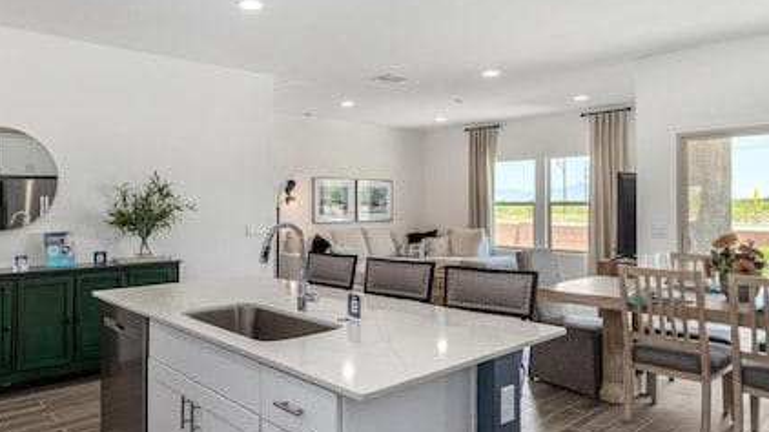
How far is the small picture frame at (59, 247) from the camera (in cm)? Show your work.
Edge pixels: (59, 231), (59, 267)
Physical size ≈ 27.6 cm
Size in the image = 267 − 231 = 36 px
Focal length ≈ 570 px
Distance from the camera = focal length × physical size / size in the image = 570 × 27.6 / 36 = 437.0 cm
